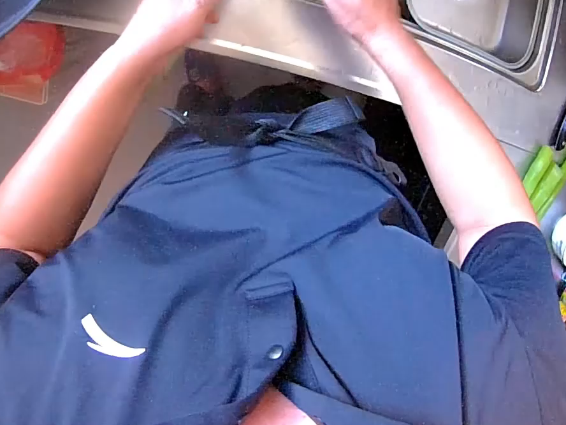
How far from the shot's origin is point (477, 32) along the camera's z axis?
63.0cm

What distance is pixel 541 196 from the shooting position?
0.63 m

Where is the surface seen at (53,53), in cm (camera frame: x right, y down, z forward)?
(-39.5, -27.0, 55.5)

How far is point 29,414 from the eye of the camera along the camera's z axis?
15.0 cm

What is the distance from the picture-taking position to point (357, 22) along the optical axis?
354 mm

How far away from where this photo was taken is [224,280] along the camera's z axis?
0.23 meters

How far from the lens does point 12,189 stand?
28.2cm

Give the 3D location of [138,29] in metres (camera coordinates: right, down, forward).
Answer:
(-0.124, -0.161, 0.300)

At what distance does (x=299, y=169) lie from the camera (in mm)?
297

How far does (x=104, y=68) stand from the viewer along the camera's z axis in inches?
11.66

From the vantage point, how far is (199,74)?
3.884 feet
